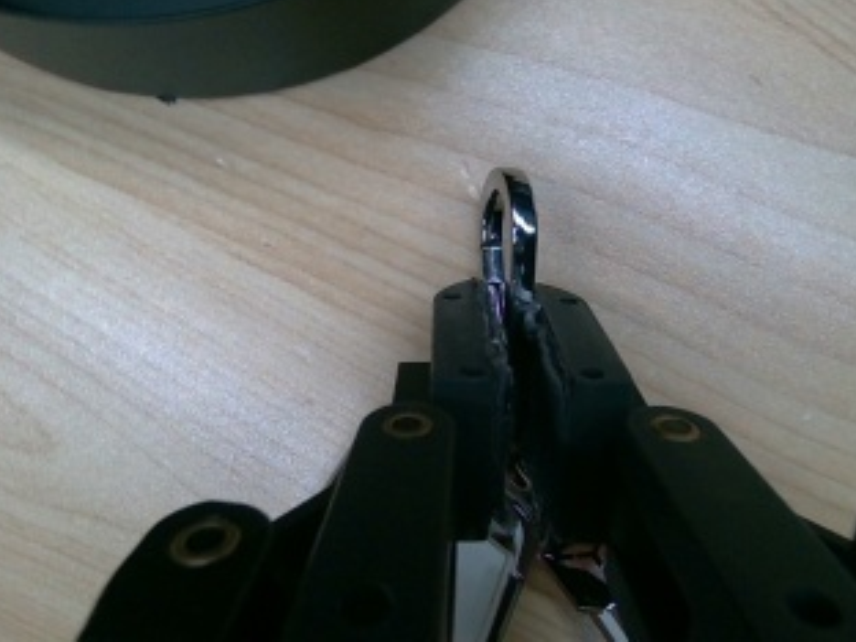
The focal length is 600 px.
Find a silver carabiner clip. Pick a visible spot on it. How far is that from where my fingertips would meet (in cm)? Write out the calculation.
Where the fingertips would meet: pixel (501, 347), depth ≈ 11.2 cm
Silver carabiner clip: pixel (508, 207), depth ≈ 8.4 cm
Ahead = object depth − fingertip depth = 8.4 − 11.2 = -2.8 cm
Right of the fingertips ≈ -0.1 cm
Down from the fingertips ≈ -2.1 cm
Distance = √(ahead² + right² + down²) = √((-2.8)² + (-0.1)² + (-2.1)²) = 3.5 cm
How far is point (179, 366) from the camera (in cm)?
11.1
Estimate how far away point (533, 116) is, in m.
0.111
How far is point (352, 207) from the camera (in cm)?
11.1
